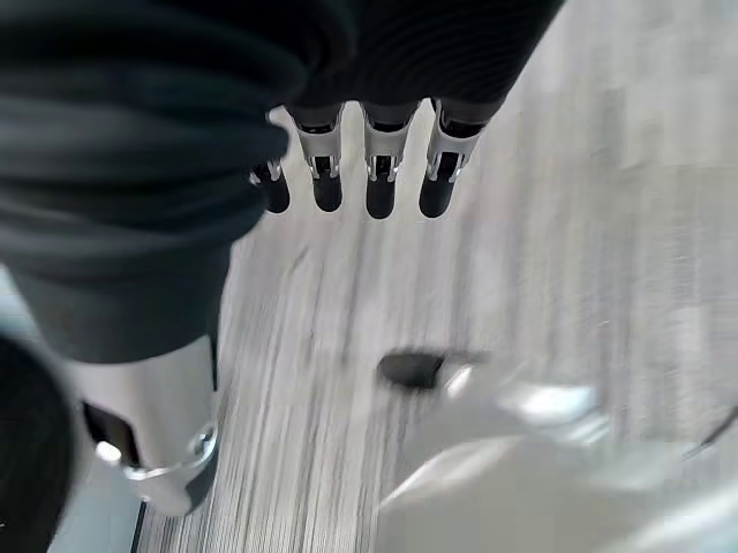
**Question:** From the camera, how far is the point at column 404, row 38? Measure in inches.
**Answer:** About 2.8in

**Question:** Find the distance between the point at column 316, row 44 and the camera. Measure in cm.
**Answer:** About 6.5cm

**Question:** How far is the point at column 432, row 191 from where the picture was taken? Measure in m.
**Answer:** About 0.171m

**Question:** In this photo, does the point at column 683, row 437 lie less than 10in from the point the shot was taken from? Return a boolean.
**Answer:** False

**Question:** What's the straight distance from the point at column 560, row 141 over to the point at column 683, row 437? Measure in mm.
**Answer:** About 468mm

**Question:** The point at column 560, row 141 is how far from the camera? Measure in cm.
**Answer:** About 59.9cm

